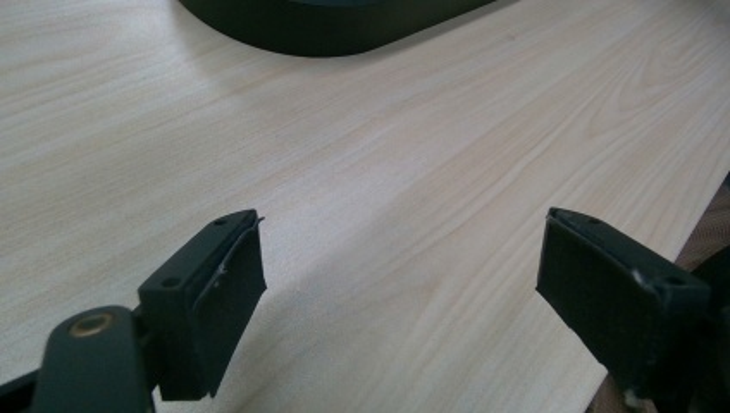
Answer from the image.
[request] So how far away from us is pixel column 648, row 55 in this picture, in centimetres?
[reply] 27.2 centimetres from the camera.
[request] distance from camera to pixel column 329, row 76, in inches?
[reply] 7.4 inches, roughly.
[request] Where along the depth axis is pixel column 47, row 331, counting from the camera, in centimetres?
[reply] The camera is 11.2 centimetres from pixel column 47, row 331.
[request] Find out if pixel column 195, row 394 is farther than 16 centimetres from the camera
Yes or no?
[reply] No
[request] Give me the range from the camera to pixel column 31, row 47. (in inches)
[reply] It's about 6.1 inches away.
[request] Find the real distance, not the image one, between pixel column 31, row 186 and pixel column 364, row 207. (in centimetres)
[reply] 12.0 centimetres
